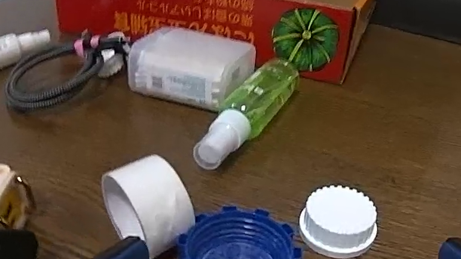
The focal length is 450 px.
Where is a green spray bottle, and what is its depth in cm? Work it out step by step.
Position in the image: (252, 105)
Opposite edges: (226, 99), (262, 130)
Apparent size = √((262 - 226)² + (130 - 99)²) = 48 px
Real size ≈ 3.2 cm
Distance = focal length · real size / apparent size = 450 · 3.2 / 48 = 30.0 cm
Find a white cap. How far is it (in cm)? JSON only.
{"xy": [339, 218], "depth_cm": 22.2}
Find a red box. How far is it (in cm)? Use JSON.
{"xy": [305, 13], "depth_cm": 36.8}
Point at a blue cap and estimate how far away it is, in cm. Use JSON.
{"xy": [239, 258], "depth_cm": 19.0}
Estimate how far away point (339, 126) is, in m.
0.334
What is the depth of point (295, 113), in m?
0.344
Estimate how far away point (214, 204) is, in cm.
24.4
